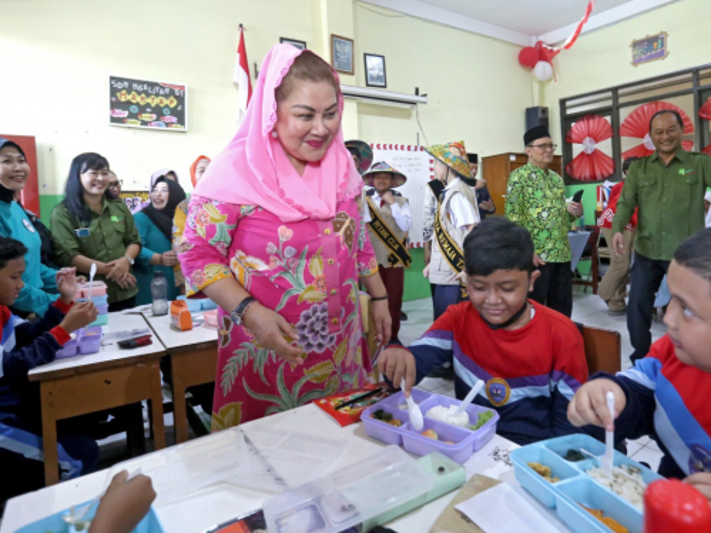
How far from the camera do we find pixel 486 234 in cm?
135

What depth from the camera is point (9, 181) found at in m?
2.47

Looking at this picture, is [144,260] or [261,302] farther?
[144,260]

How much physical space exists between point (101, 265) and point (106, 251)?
17 cm

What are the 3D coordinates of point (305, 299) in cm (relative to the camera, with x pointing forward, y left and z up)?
(126, 12, -9)

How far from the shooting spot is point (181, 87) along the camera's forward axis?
4.49 m

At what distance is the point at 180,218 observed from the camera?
4.65 feet

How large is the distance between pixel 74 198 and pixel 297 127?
2.34 metres

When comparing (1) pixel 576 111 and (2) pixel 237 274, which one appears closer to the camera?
(2) pixel 237 274

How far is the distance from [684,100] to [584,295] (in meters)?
2.83

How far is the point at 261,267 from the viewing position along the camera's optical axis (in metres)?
1.24

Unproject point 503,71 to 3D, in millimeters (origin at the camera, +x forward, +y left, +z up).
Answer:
(6766, -2125, 2779)

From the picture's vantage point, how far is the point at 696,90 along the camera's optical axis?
5575 millimetres

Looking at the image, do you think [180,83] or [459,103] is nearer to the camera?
[180,83]

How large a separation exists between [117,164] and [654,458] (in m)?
4.31

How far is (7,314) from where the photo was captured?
199 cm

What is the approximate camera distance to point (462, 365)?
1384mm

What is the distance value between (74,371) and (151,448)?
0.87m

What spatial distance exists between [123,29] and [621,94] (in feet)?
19.5

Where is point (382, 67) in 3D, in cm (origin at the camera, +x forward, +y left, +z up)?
(560, -32, 230)

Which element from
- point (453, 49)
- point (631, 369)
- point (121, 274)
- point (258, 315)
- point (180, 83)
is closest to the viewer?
point (631, 369)

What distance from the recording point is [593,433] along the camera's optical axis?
1085 millimetres

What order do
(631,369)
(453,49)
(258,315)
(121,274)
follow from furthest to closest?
(453,49) → (121,274) → (258,315) → (631,369)
